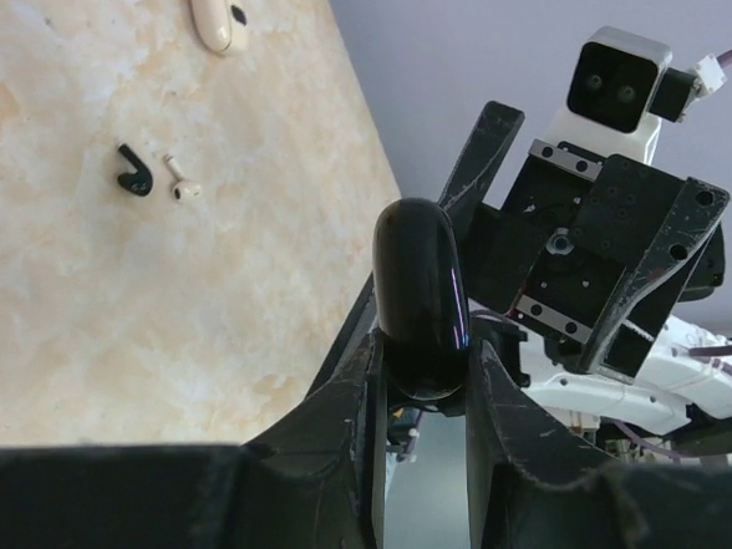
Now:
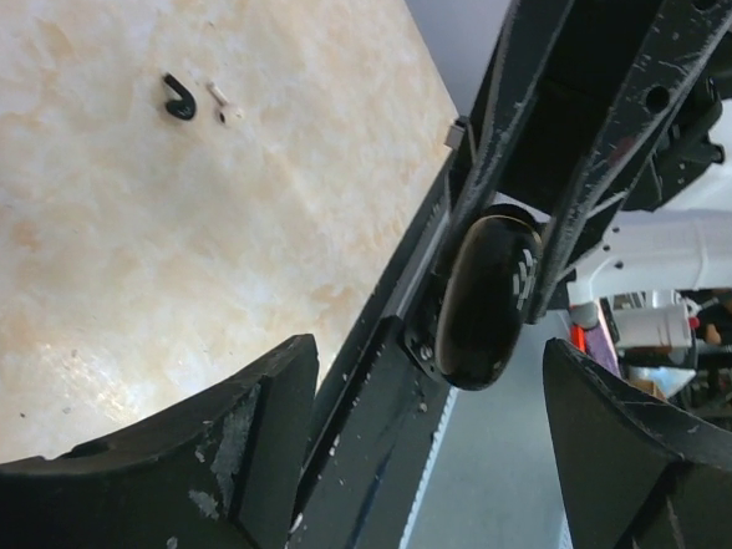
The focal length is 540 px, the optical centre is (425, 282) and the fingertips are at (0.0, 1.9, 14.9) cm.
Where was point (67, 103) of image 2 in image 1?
[6, 172]
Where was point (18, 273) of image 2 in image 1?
out of view
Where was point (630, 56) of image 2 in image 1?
[656, 226]
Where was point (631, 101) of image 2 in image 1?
[660, 250]
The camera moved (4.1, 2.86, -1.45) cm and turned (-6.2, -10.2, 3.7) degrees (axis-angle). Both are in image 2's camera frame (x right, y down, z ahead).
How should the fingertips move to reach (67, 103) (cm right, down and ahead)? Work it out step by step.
Match in image 1: (6, 172)
Lens distortion: small
Without the rotation = (6, 172) rotated by (6.2, 10.2, -3.7) degrees = (128, 148)
Parallax in x = 128 - 67 = 61 px
Pixels from centre = 128 - 425 = -297 px
Depth = (focal length * move right - pixels from centre * move ahead) / parallax = (540 * 4.1 - (-297) * (-1.45)) / 61 = (2214 - 430.65) / 61 = 1783.35 / 61 = 29.2 cm
Right of the camera ≈ -19.6 cm
Down from the camera ≈ -9.8 cm
Offset = (right, down, depth) - fingertips = (-19.6, -9.8, 29.2) - (0.0, 1.9, 14.9) = (-19.6, -11.7, 14.3) cm
Between the fingers? no
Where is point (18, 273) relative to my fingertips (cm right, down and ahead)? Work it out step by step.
Match in image 1: out of view, so can't triangulate
Estimated depth ≈ 25.9 cm
Right of the camera ≈ -19.8 cm
Down from the camera ≈ -0.5 cm
Offset = (right, down, depth) - fingertips = (-19.8, -0.5, 25.9) - (0.0, 1.9, 14.9) = (-19.8, -2.4, 11.0) cm
Between the fingers? no
